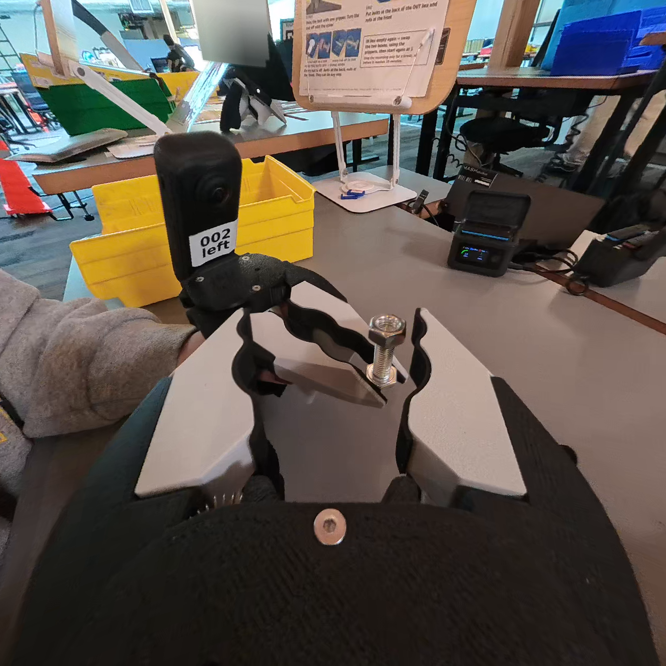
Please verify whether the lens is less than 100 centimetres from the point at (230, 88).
yes
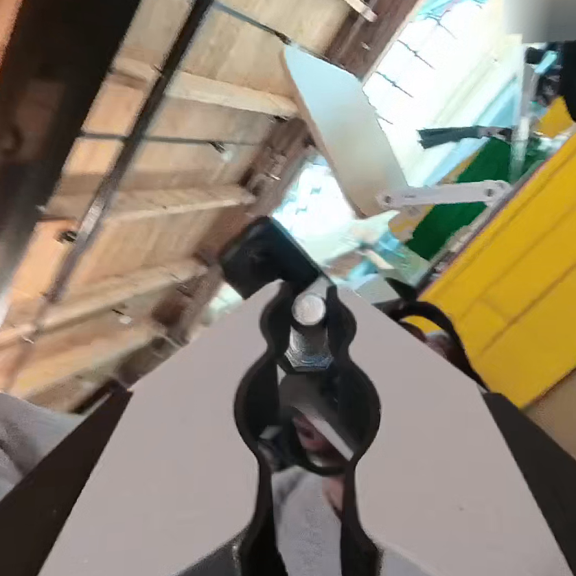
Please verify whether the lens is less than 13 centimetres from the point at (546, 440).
yes
